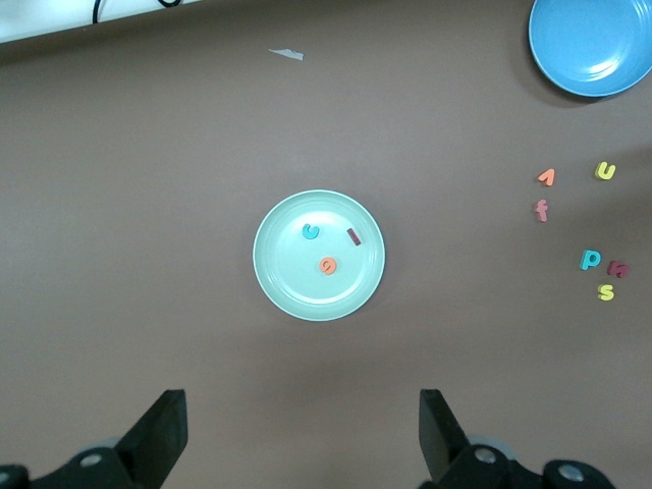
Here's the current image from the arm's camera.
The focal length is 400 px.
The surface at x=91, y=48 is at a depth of 605 millimetres.
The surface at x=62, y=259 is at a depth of 623 millimetres.
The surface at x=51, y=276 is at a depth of 625 millimetres.
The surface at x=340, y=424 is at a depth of 629 millimetres.
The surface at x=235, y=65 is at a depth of 603 millimetres.
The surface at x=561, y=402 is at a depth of 622 millimetres.
